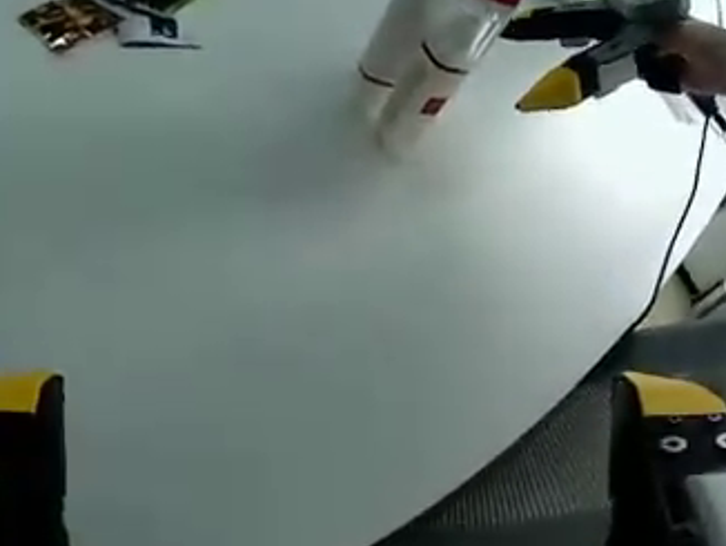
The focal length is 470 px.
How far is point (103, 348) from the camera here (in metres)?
0.179

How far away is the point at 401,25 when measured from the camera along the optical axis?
266mm

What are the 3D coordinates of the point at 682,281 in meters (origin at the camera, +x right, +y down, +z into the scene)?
(1.697, 0.142, 2.099)

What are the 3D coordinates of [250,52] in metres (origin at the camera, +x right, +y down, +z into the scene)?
(-0.084, -0.160, 0.312)

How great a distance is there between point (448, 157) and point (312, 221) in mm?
141

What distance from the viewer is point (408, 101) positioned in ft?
0.916

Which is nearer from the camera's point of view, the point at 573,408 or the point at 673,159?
the point at 573,408

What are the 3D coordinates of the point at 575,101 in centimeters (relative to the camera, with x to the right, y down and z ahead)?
(15.8, -11.8, 30.3)

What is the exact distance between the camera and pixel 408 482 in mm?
212

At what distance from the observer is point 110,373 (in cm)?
17.6

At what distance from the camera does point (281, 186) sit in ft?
0.869

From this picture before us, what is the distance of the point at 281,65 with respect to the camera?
0.319 meters

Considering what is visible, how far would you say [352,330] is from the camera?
0.240 meters

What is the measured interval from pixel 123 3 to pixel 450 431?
361mm

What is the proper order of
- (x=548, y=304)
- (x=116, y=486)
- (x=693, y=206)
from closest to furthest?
(x=116, y=486) < (x=548, y=304) < (x=693, y=206)

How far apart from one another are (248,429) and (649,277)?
39.1 centimetres

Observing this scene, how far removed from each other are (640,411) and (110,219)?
0.227m

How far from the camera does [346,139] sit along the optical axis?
1.013ft

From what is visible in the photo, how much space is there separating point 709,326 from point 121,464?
37.4cm

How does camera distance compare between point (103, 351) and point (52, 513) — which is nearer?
point (52, 513)

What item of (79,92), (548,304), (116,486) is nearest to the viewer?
(116,486)

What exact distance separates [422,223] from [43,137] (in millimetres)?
235
